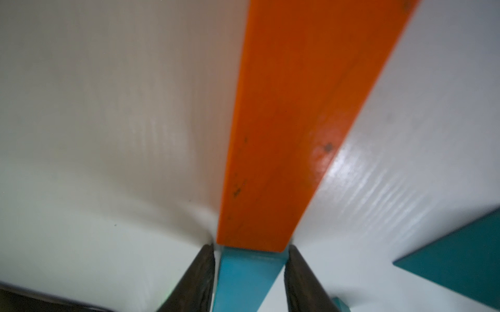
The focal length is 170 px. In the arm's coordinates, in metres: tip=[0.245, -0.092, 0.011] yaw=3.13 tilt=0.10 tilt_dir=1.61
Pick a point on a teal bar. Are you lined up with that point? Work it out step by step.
Teal bar: at (243, 280)
Going straight down, the gripper lands at: (249, 253)
Error right in the picture: about -0.003 m
Error up in the picture: about -0.002 m
Picture right, in the arm's axes = (cos(yaw), sin(yaw)) = (cos(3.13), sin(3.13)) = (-1.000, 0.012)
Picture up, in the arm's axes = (-sin(yaw), cos(yaw)) = (-0.012, -1.000)
Move = error right * picture right + error up * picture up = -0.003 * (-1.000, 0.012) + (-0.002) * (-0.012, -1.000) = (0.003, 0.002) m
Target = tip + move = (0.245, -0.092) + (0.003, 0.002) = (0.248, -0.090) m
Length of the move = sqrt(0.003^2 + 0.002^2) = 0.004 m
Lined up (within 0.02 m)? 0.004 < 0.02, so yes
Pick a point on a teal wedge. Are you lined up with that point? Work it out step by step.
Teal wedge: at (454, 259)
Going straight down, the gripper lands at: (249, 253)
Error right in the picture: about 0.098 m
Error up in the picture: about 0.009 m (as if seen from straight overhead; perspective puts the point's pixel below the landing spot)
Picture right, in the arm's axes = (cos(yaw), sin(yaw)) = (cos(3.13), sin(3.13)) = (-1.000, 0.012)
Picture up, in the arm's axes = (-sin(yaw), cos(yaw)) = (-0.012, -1.000)
Move = error right * picture right + error up * picture up = 0.098 * (-1.000, 0.012) + 0.009 * (-0.012, -1.000) = (-0.098, -0.008) m
Target = tip + move = (0.245, -0.092) + (-0.098, -0.008) = (0.147, -0.100) m
Length of the move = sqrt((-0.098)^2 + (-0.008)^2) = 0.098 m
Lined up (within 0.02 m)? 0.098 >= 0.02, so no
